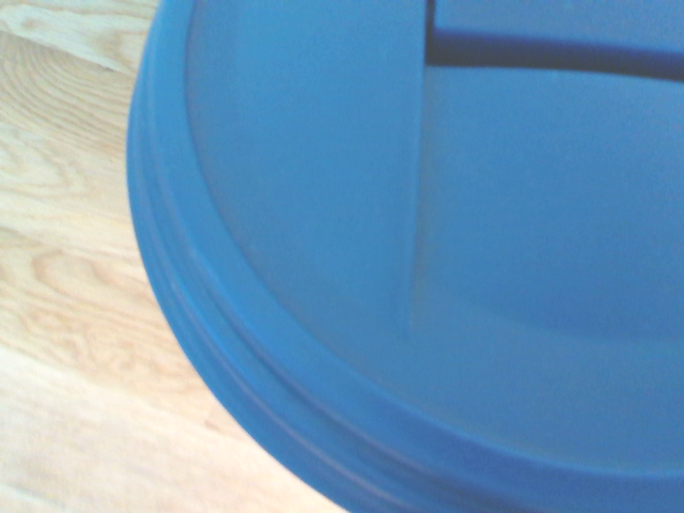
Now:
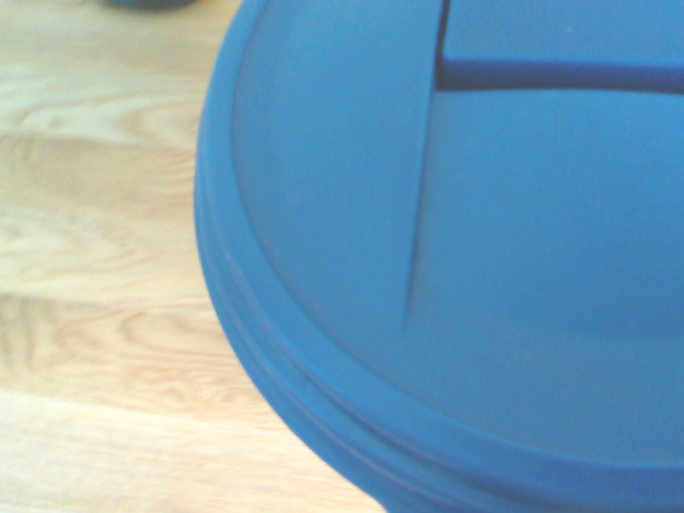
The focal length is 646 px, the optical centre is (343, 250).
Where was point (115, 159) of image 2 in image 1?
[79, 80]
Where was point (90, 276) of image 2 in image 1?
[17, 198]
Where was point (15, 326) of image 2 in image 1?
out of view
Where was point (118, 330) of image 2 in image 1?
[30, 264]
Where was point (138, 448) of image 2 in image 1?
[16, 395]
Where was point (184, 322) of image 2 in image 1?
[103, 272]
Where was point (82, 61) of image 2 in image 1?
out of view
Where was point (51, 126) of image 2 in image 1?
[22, 29]
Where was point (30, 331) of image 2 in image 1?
out of view
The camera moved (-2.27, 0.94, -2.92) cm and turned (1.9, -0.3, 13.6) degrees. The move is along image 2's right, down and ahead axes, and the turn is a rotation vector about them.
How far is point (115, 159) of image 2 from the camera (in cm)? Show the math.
Match in image 1: (79, 80)
Lens distortion: small
With the camera's turn undone = (79, 80) rotated by (-1.9, 0.3, -13.6) degrees = (55, 168)
Shift in x = 55 - 115 = -60 px
Pixels from centre = 55 - 343 = -288 px
Depth = (focal length · move right - pixels from centre · move ahead) / shift = (646 · (-2.27) - (-288) · (-2.92)) / (-60) = (-1466.42 - 840.96) / (-60) = -2307.38 / (-60) = 38.5 cm
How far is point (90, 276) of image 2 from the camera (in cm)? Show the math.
Match in image 1: (17, 198)
Lens distortion: small
With the camera's turn undone = (17, 198) rotated by (-1.9, 0.3, -13.6) degrees = (21, 297)
Shift in x = 21 - 90 = -69 px
Pixels from centre = 21 - 343 = -322 px
Depth = (focal length · move right - pixels from centre · move ahead) / shift = (646 · (-2.27) - (-322) · (-2.92)) / (-69) = (-1466.42 - 940.24) / (-69) = -2406.66 / (-69) = 34.9 cm
